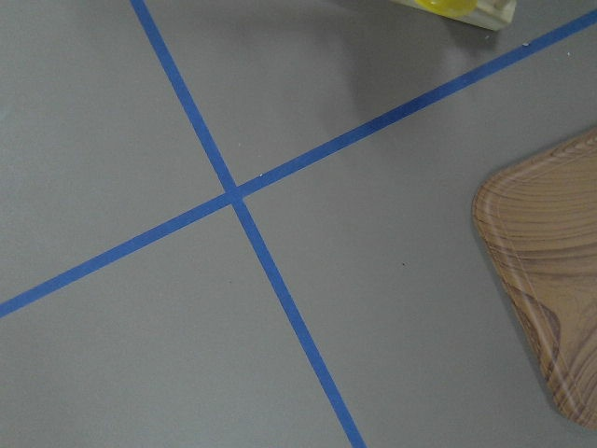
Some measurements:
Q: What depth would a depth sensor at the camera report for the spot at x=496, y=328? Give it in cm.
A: 34.6 cm
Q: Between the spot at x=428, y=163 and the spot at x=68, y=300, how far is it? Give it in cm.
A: 30.8 cm
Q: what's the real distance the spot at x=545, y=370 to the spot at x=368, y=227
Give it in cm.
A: 17.8 cm
